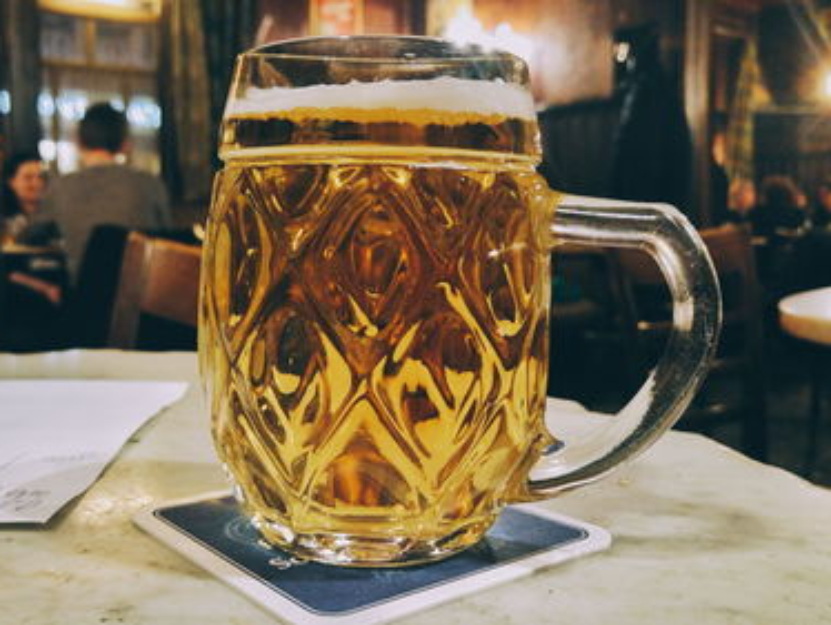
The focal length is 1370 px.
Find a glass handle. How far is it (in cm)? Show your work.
Pixel: (676, 352)
Opposite edges: (614, 468), (663, 205)
Apparent size = sqrt((663 - 614)^2 + (468 - 205)^2) = 268 px
Physical size ≈ 7.5 cm
Distance = focal length * physical size / apparent size = 1370 * 7.5 / 268 = 38.3 cm
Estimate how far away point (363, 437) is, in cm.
37.8
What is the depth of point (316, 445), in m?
0.383
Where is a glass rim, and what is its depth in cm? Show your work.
Pixel: (381, 58)
Opposite edges: (243, 52), (527, 63)
Apparent size = sqrt((527 - 243)^2 + (63 - 52)^2) = 284 px
Physical size ≈ 8.0 cm
Distance = focal length * physical size / apparent size = 1370 * 8.0 / 284 = 38.6 cm
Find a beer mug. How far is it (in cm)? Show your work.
Pixel: (405, 301)
Opposite edges: (365, 38), (445, 554)
Apparent size = sqrt((445 - 365)^2 + (554 - 38)^2) = 522 px
Physical size ≈ 14.6 cm
Distance = focal length * physical size / apparent size = 1370 * 14.6 / 522 = 38.3 cm
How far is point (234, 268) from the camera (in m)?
0.400
